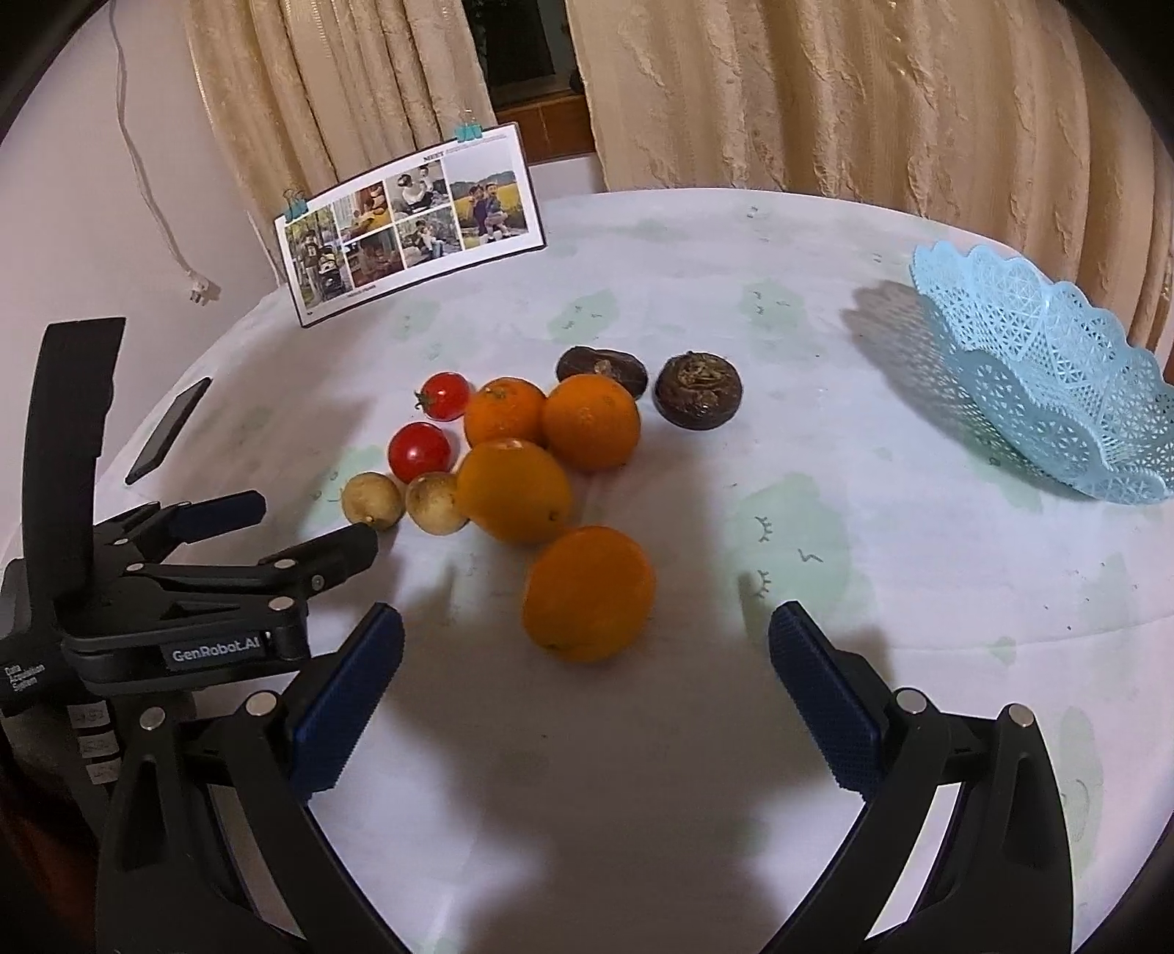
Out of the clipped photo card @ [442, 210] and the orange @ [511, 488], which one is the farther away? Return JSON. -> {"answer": "clipped photo card"}
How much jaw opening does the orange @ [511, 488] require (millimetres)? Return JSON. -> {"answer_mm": 40}
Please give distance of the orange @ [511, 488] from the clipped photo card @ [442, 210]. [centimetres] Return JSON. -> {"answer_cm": 37.9}
